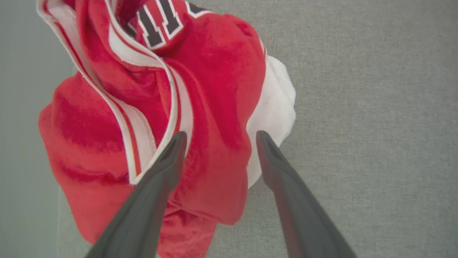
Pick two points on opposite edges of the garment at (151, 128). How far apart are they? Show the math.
True size ≈ 22.2 cm
Endpoints: (39, 128), (290, 128)
Size in the image = 290 − 39 = 251 px
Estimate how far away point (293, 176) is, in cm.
7.2
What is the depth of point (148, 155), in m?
0.116
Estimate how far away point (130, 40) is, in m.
0.106
